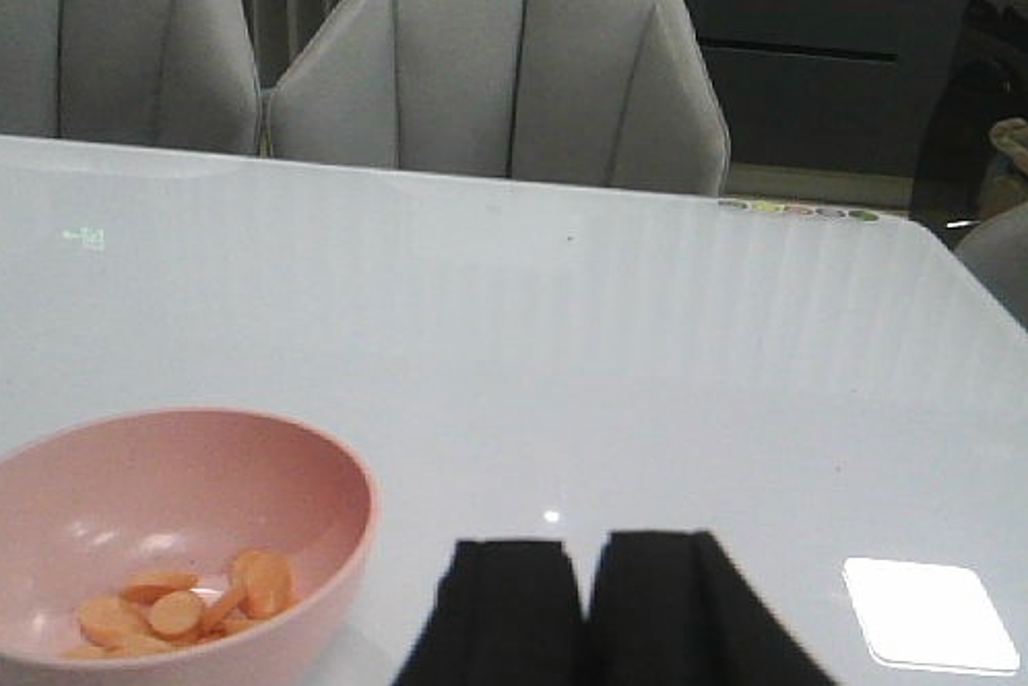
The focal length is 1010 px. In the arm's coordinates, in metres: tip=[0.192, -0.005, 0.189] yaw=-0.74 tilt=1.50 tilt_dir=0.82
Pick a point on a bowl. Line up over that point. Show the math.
Bowl: pixel (102, 503)
Where the gripper would land: (587, 615)
Offset right in the image ≈ -0.159 m
Offset up in the image ≈ 0.208 m
Image right, in the arm's axes = (cos(yaw), sin(yaw)) = (cos(-0.74), sin(-0.74)) = (0.738, -0.674)
Image up, in the arm's axes = (-sin(yaw), cos(yaw)) = (0.674, 0.738)
Move = offset right * image right + offset up * image up = -0.159 * (0.738, -0.674) + 0.208 * (0.674, 0.738) = (0.023, 0.261) m
Target = tip + move = (0.192, -0.005) + (0.023, 0.261) = (0.215, 0.256) m
Length of the move = sqrt(0.023^2 + 0.261^2) = 0.262 m
Lined up already (within 0.02 m)? 0.262 >= 0.02, so no
